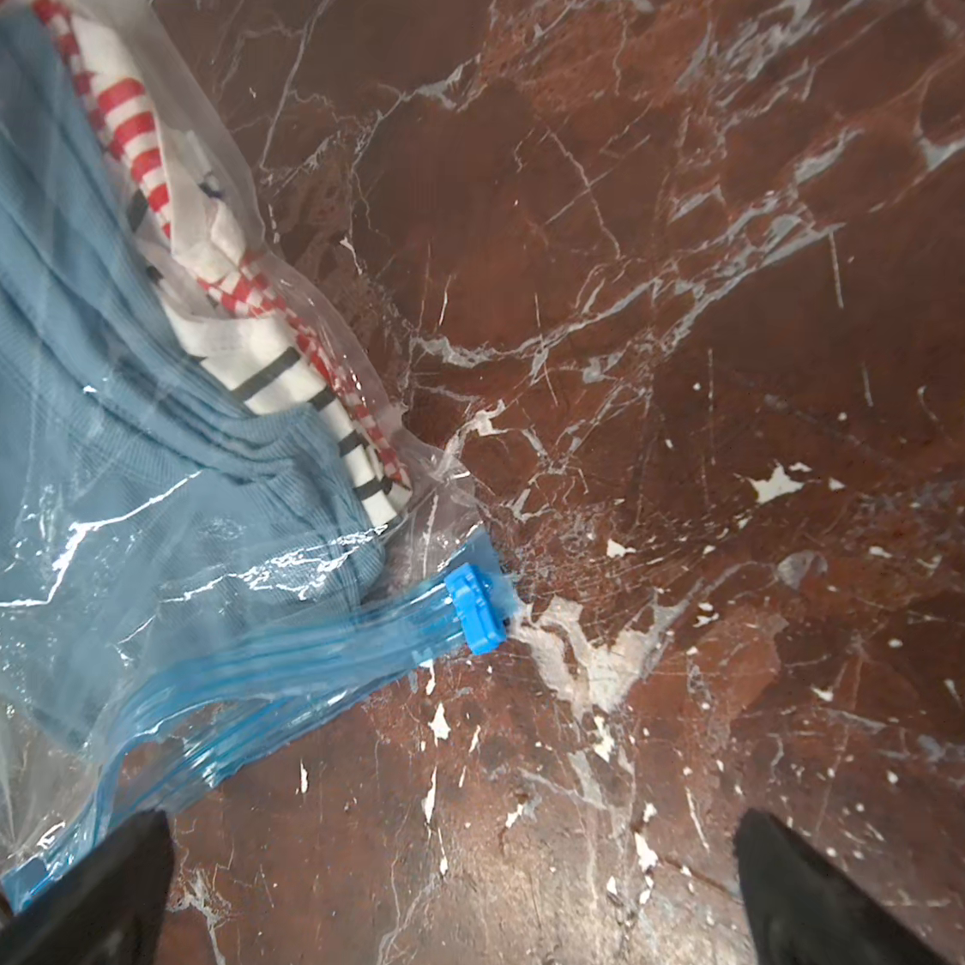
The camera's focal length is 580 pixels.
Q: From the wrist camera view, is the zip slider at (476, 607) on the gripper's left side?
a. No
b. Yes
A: a
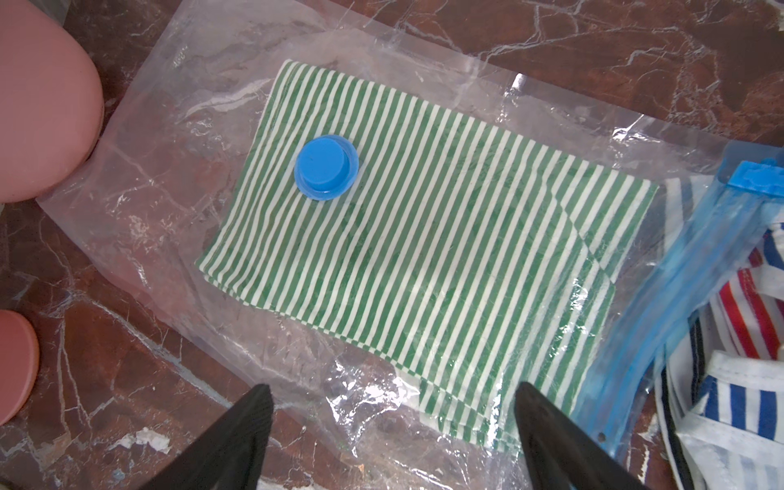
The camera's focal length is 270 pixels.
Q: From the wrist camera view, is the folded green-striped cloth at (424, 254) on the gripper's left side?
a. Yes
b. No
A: b
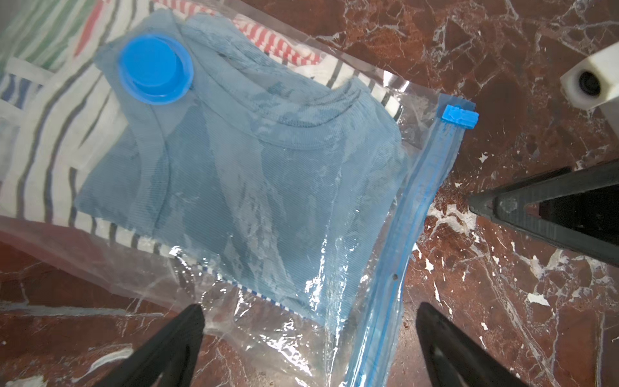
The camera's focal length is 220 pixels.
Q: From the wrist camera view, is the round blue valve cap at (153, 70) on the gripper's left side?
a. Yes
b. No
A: a
